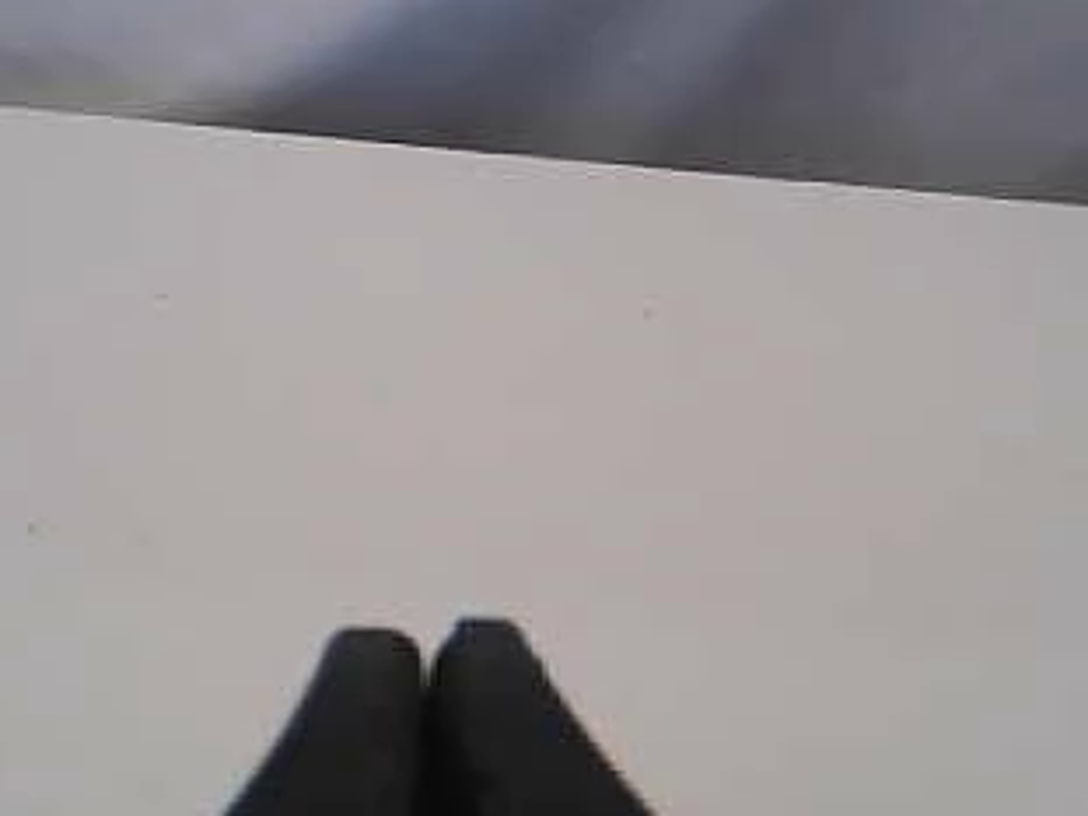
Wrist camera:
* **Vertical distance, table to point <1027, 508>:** 0.0cm
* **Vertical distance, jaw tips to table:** 18.7cm
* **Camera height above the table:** 27.4cm
